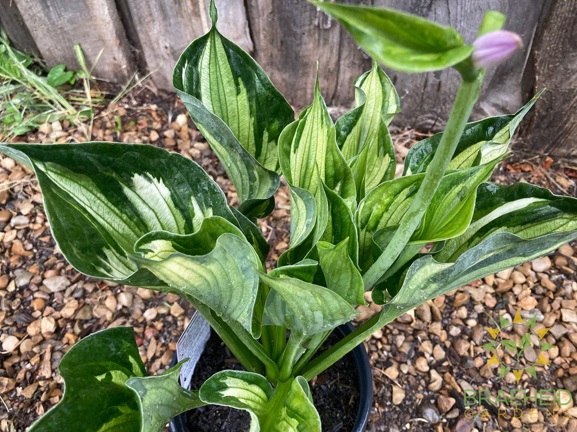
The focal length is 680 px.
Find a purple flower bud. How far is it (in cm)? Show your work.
Pixel: (494, 48)
Edges: (472, 59), (520, 36)
Span in pixels = √((520 − 472)² + (59 − 36)²) = 53 px
Real span ≈ 2.3 cm
Distance from the camera = focal length × real span ÷ span in pixels = 680 × 2.3 ÷ 53 = 29.5 cm
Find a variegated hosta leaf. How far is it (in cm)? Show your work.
Pixel: (317, 182)
Edges: (306, 255), (317, 83)
Span in pixels = √((317 − 306)² + (255 − 83)²) = 172 px
Real span ≈ 11.5 cm
Distance from the camera = focal length × real span ÷ span in pixels = 680 × 11.5 ÷ 172 = 45.5 cm
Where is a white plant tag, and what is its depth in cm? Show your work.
Pixel: (192, 346)
Edges: (182, 386), (199, 314)
Span in pixels = √((199 − 182)² + (386 − 314)²) = 74 px
Real span ≈ 6.0 cm
Distance from the camera = focal length × real span ÷ span in pixels = 680 × 6.0 ÷ 74 = 55.1 cm
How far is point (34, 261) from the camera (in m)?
0.734
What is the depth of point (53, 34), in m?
0.819
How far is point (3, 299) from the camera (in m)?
0.705
